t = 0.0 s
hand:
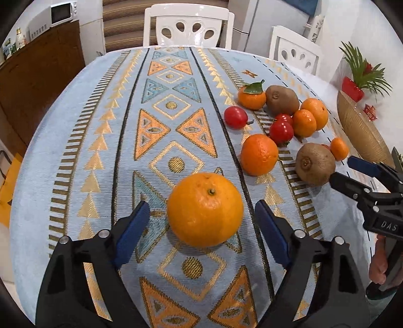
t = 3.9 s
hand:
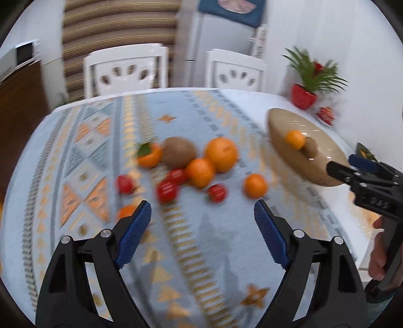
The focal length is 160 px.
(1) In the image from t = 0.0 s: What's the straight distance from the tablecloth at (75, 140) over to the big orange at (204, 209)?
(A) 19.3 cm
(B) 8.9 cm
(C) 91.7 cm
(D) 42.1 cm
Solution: A
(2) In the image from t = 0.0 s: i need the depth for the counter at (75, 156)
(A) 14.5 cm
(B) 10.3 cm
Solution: A
